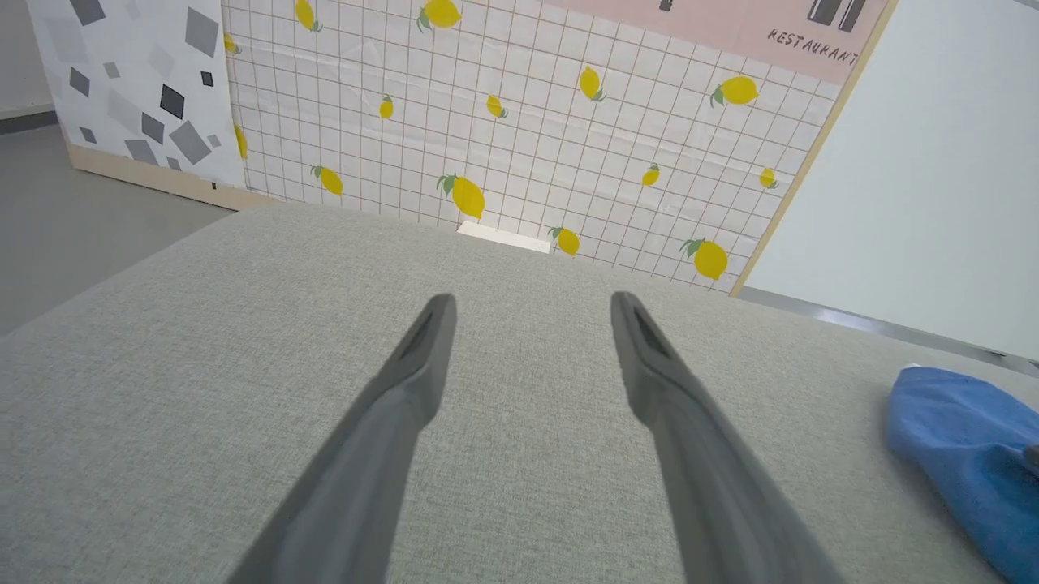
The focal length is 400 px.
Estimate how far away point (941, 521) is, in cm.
22.2
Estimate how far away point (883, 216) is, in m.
0.978
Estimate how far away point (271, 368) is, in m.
0.232
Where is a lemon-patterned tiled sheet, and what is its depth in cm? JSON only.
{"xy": [521, 116], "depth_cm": 81.7}
